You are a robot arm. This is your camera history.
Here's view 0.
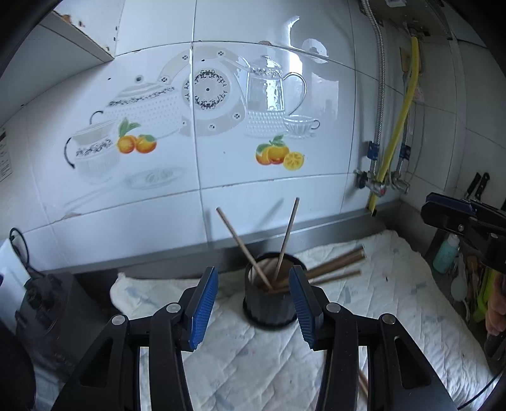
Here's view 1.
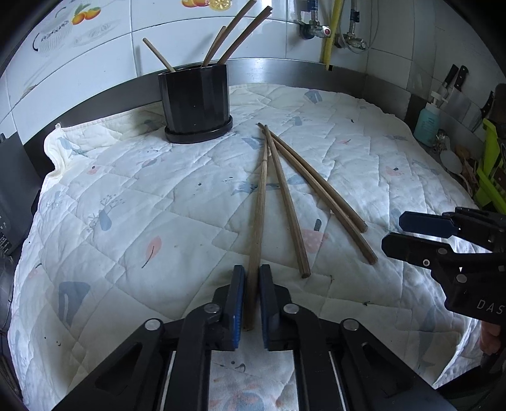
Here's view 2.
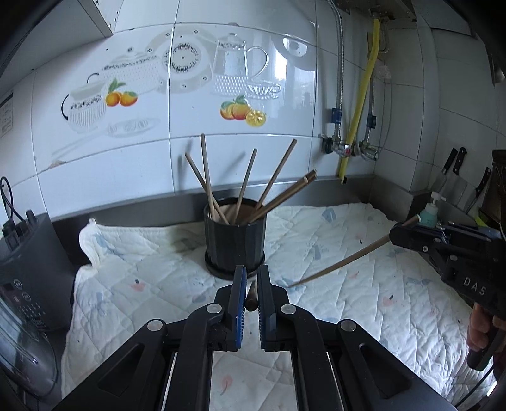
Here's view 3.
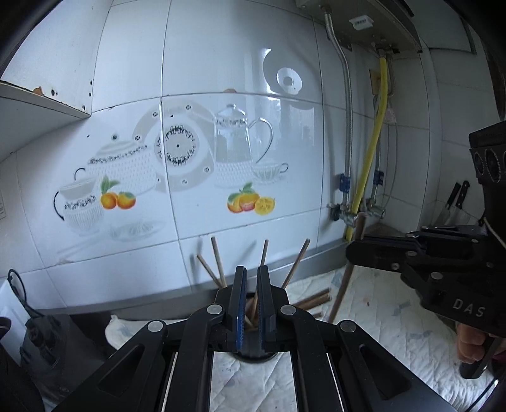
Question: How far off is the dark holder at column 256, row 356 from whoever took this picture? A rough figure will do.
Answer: About 31 centimetres.

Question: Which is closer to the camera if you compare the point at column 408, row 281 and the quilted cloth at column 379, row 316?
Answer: The point at column 408, row 281 sits closer.

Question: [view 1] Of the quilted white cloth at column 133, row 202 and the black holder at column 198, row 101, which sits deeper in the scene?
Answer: The black holder is deeper.

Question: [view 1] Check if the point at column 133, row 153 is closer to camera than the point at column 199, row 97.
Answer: no

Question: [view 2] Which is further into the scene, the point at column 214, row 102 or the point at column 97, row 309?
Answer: The point at column 214, row 102 is the more distant one.

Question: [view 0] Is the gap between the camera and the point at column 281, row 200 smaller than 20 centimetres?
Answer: no

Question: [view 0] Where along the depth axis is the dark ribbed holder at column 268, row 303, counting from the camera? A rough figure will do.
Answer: Looks like 28 centimetres.

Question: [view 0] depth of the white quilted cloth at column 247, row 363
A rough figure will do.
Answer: About 26 centimetres from the camera.

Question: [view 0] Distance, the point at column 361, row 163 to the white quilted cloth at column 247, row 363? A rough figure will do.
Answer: I'd say 50 centimetres.

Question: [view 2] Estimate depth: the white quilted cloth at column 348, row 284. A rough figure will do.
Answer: It's 32 centimetres away.

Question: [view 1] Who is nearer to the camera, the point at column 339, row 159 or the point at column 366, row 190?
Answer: Should be the point at column 366, row 190.

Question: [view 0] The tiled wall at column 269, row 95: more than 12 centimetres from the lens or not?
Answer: yes

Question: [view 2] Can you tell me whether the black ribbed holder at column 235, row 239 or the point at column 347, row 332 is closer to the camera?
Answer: The closer one is the point at column 347, row 332.

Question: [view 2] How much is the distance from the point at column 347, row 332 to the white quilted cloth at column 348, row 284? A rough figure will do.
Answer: About 30 centimetres apart.

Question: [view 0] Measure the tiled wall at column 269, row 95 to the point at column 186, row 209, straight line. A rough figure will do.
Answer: I get 24 centimetres.

